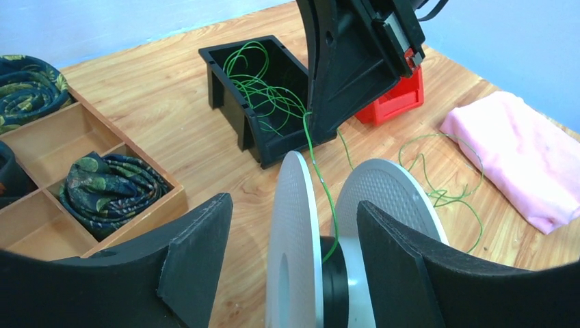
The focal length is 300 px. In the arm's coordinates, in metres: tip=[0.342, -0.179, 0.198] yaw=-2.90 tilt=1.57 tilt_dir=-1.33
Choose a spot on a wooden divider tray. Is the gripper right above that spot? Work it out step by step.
Wooden divider tray: pixel (43, 235)
Going straight down, the gripper lands at: (291, 212)
Offset right in the picture ≈ -0.228 m
Offset up in the picture ≈ 0.048 m, after correcting for the viewing angle (in raw pixels, the point is below the landing spot)
Picture right, in the arm's axes = (cos(yaw), sin(yaw)) = (cos(-2.90), sin(-2.90)) = (-0.971, -0.239)
Picture up, in the arm's axes = (-sin(yaw), cos(yaw)) = (0.239, -0.971)
Move = offset right · picture right + offset up · picture up = -0.228 · (-0.971, -0.239) + 0.048 · (0.239, -0.971) = (0.233, 0.008) m
Target = tip + move = (0.342, -0.179) + (0.233, 0.008) = (0.575, -0.171) m
Distance to move = √(0.233² + 0.008²) = 0.233 m
Lined up (within 0.02 m)? 0.233 ≥ 0.02, so no
